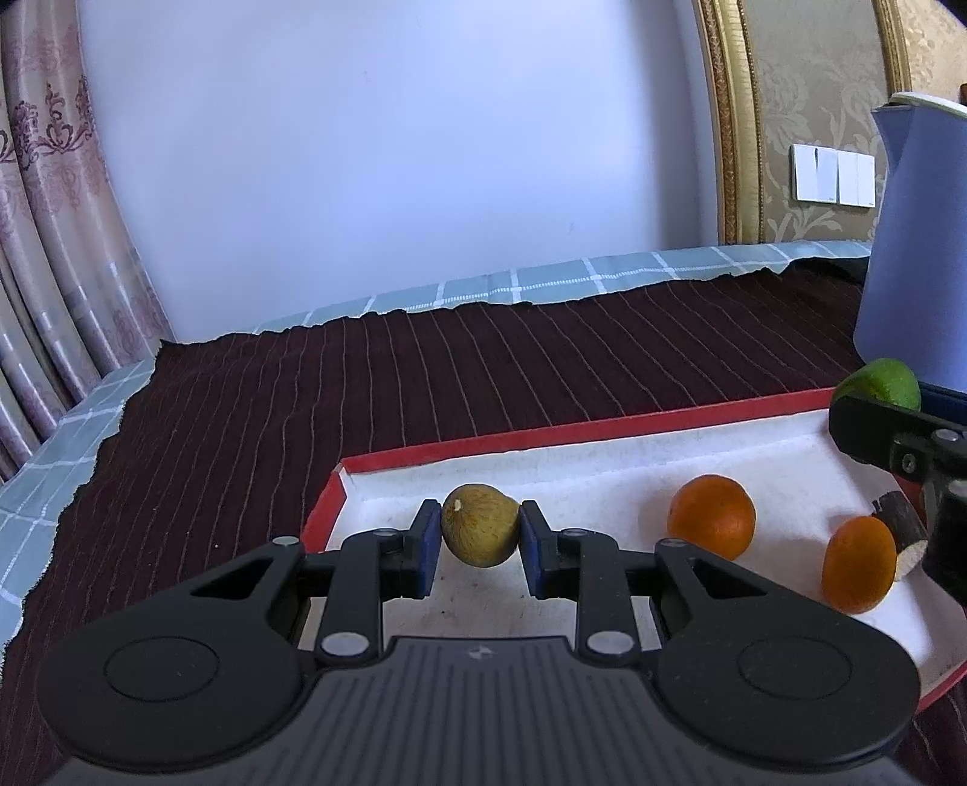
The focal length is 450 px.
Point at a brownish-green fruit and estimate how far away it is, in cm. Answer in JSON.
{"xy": [480, 532], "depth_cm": 13.1}
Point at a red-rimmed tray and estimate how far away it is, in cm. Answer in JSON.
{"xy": [604, 426], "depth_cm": 23.1}
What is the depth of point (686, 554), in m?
0.085
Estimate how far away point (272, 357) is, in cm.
46.0
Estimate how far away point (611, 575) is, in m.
0.080
